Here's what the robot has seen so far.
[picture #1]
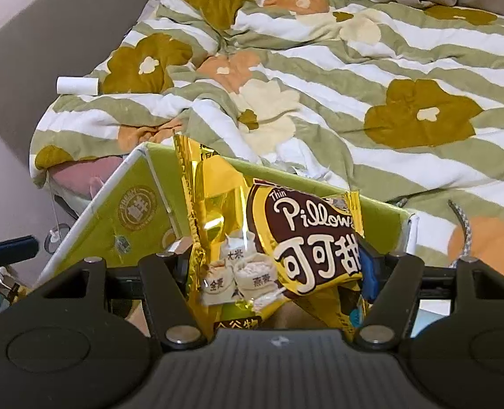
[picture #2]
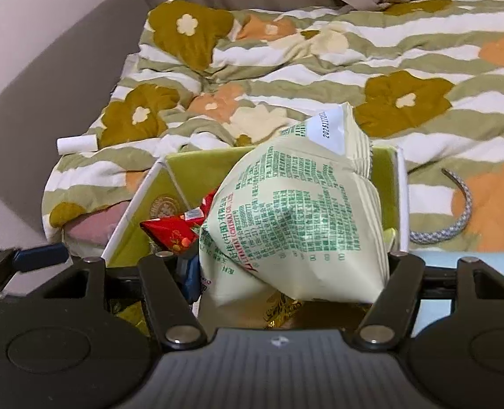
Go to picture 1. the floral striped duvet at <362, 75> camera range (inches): 27.8
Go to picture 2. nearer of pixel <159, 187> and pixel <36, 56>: pixel <159, 187>
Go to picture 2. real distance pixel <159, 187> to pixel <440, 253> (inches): 11.7
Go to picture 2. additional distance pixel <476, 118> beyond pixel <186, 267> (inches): 16.5
